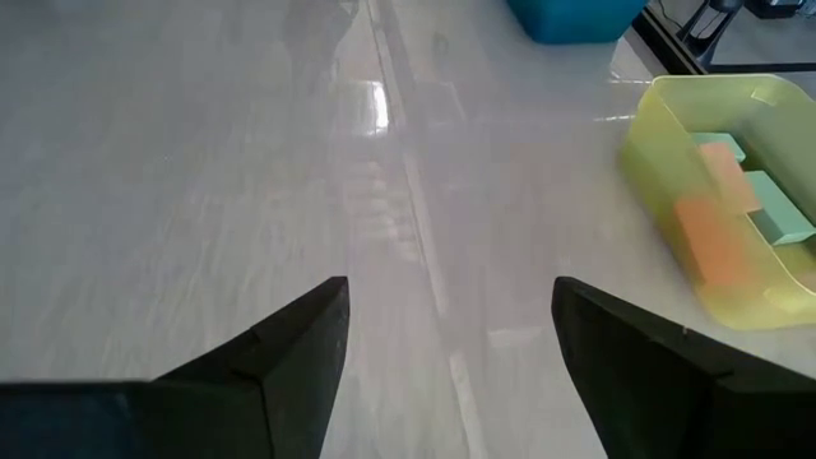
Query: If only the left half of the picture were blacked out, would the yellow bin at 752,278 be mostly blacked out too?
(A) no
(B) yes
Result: (A) no
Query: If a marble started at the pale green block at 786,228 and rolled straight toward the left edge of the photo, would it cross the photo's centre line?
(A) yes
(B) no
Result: (A) yes
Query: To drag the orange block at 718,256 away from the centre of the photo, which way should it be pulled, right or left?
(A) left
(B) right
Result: (B) right
